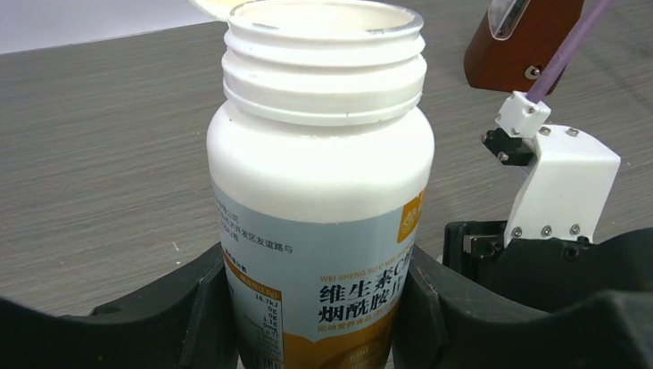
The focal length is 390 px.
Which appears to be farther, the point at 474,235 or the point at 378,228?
the point at 474,235

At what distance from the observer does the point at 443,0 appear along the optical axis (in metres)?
0.630

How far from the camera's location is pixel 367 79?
0.208 ft

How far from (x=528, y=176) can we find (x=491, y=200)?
0.659ft

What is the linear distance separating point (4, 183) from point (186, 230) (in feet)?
0.679

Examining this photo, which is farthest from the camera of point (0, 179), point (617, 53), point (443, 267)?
point (617, 53)

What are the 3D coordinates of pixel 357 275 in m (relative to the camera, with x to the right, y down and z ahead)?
(0.006, 0.019, 0.078)

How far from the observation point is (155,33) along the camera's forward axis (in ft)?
1.830

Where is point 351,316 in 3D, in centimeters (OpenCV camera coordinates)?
(0.6, 3.0, 8.5)

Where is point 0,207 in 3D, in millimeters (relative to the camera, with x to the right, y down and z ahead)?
(-322, 22, 372)

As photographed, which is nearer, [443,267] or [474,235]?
[443,267]

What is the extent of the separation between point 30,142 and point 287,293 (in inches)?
18.81

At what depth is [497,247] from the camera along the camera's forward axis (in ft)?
0.667

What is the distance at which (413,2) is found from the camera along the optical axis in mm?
623

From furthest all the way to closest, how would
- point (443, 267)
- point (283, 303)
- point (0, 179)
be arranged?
point (0, 179)
point (443, 267)
point (283, 303)

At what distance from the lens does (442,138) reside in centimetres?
44.1

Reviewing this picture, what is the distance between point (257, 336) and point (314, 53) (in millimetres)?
68

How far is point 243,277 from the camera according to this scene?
8.4cm

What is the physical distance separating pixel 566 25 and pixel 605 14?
271 mm

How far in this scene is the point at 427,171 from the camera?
0.252 ft

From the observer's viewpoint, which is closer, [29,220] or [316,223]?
[316,223]

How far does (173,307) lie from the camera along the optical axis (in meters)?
0.073

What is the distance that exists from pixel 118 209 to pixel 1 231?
10.6 cm
